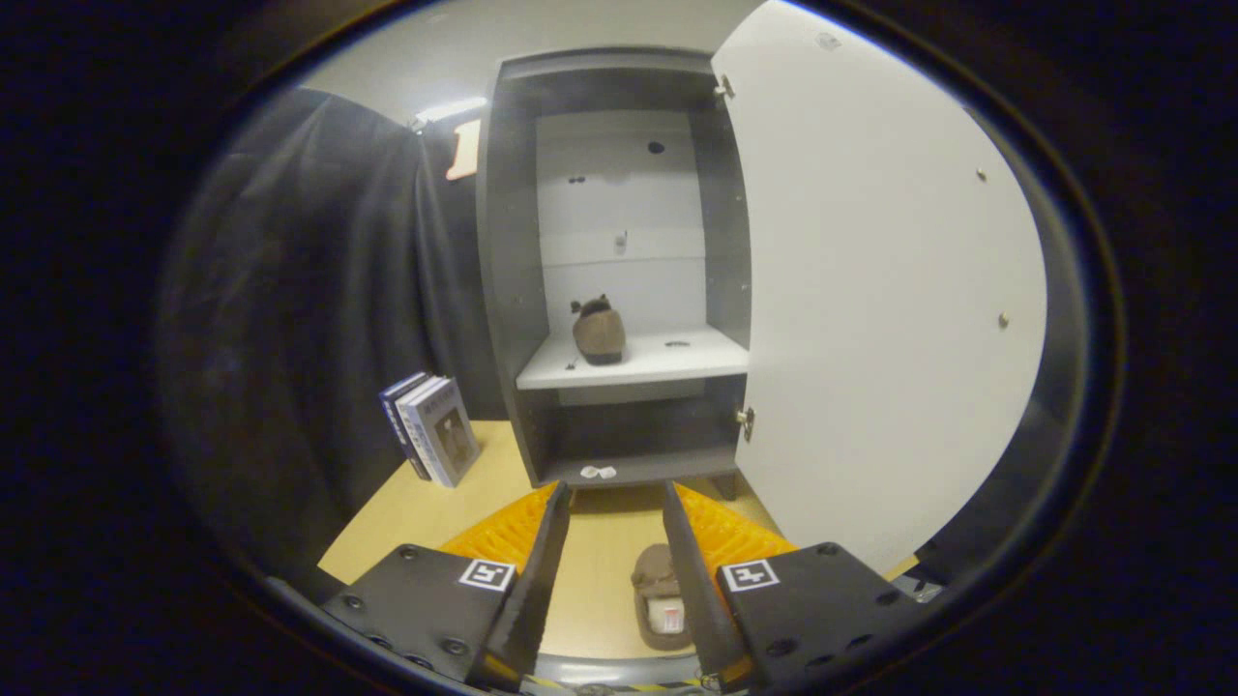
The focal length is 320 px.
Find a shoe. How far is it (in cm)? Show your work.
Position in the image: (600, 336)
Edges: (573, 337), (622, 325)
Apparent span = sqrt((622 - 573)^2 + (337 - 325)^2) = 50 px
True span ≈ 7.6 cm
Distance = focal length * true span / apparent span = 320 * 7.6 / 50 = 48.6 cm
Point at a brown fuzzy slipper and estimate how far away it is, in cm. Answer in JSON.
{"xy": [660, 593], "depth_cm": 32.0}
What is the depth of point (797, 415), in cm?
32.0
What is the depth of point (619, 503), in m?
0.569
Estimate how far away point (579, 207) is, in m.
0.571
